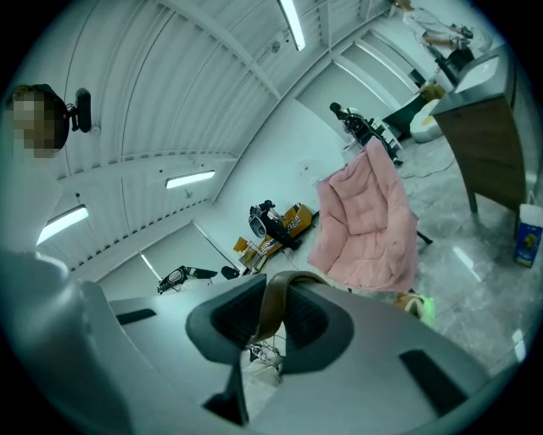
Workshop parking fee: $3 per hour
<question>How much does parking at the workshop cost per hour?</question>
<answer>$3 per hour</answer>
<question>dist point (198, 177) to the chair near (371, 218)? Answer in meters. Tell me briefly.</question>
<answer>About 2.73 m.</answer>
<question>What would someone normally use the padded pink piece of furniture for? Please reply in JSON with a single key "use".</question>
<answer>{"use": "sitting and relaxing"}</answer>
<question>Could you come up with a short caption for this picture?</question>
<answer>Fisheye view of a tilted workshop</answer>
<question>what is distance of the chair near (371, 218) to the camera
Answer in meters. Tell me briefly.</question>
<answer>Maybe 0.72 m.</answer>
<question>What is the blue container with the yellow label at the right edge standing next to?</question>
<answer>It is on the floor next to the leg of the desk.</answer>
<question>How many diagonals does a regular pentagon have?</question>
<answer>A regular pentagon has five diagonals.</answer>
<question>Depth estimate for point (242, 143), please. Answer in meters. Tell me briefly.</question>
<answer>Somewhere near 3.05 m.</answer>
